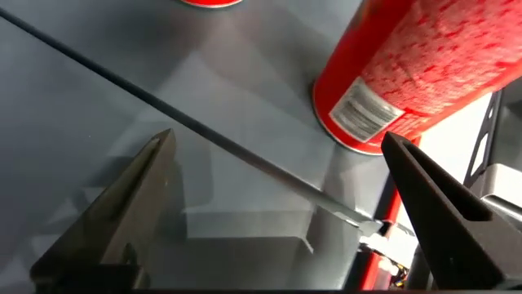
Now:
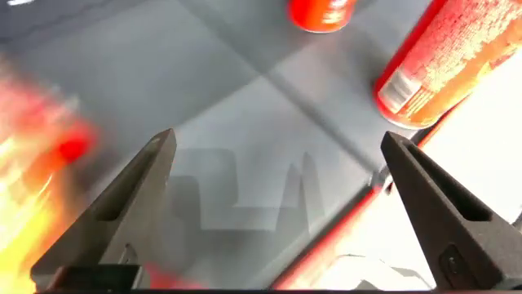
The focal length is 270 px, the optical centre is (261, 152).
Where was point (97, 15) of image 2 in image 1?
out of view
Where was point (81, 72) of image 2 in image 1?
out of view
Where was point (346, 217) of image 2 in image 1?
out of view
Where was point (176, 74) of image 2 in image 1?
out of view
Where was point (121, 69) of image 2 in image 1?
out of view
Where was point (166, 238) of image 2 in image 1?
out of view
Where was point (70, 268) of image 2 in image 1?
on the gripper
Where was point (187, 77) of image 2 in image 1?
out of view
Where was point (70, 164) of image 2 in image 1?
out of view
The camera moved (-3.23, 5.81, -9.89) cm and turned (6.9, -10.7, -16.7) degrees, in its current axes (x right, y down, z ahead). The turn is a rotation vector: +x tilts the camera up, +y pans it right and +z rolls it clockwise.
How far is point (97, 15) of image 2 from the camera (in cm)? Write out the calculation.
Same point in image 1: out of view, so can't triangulate
Depth by eye ≈ 26.7 cm
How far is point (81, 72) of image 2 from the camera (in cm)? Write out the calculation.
Same point in image 1: out of view, so can't triangulate
Depth by eye ≈ 24.2 cm
